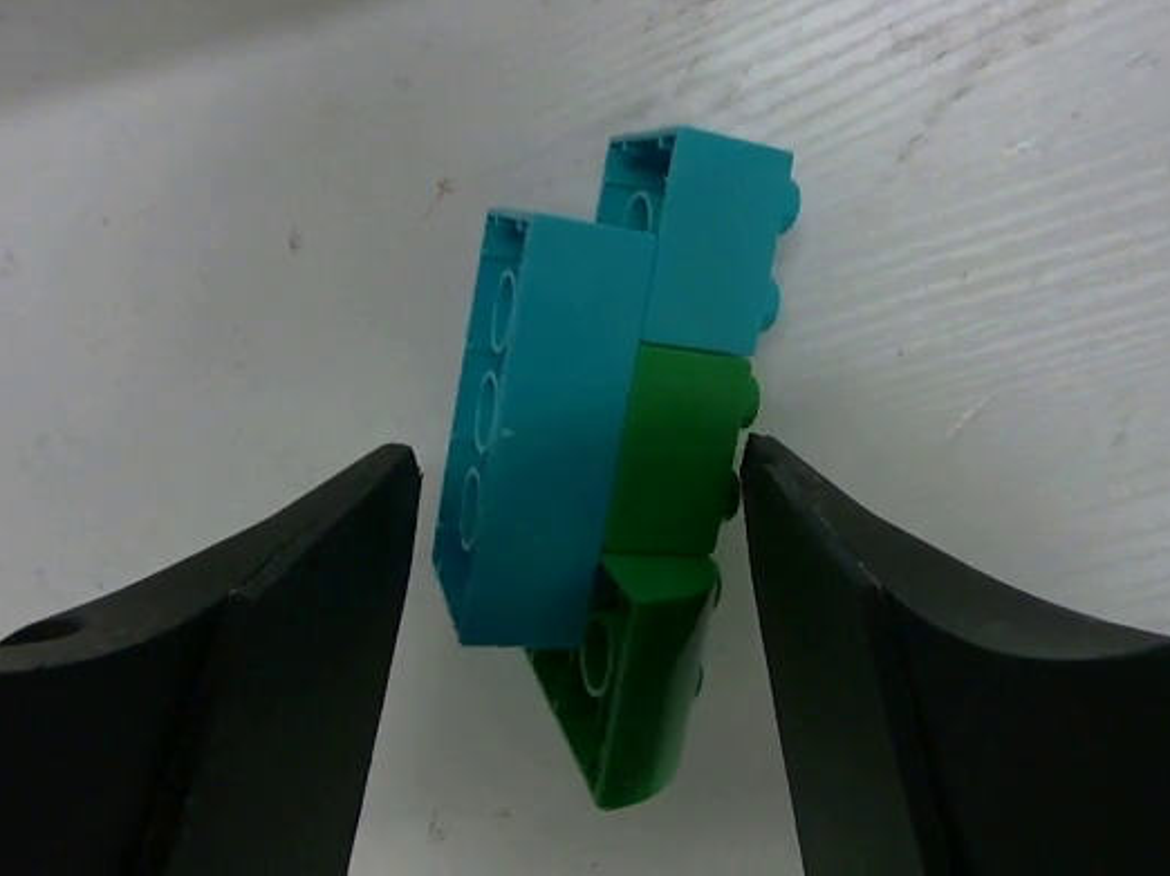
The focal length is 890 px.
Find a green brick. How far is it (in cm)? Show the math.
Location: (621, 691)
Edge pixels: (591, 791), (636, 556)
Size in the image = √((636 − 591)² + (791 − 556)²) = 239 px
Actual size ≈ 3.4 cm
Depth = focal length × actual size / size in the image = 890 × 3.4 / 239 = 12.7 cm
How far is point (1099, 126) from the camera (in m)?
0.15
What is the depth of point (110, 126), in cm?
18.4
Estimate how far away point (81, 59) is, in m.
0.18
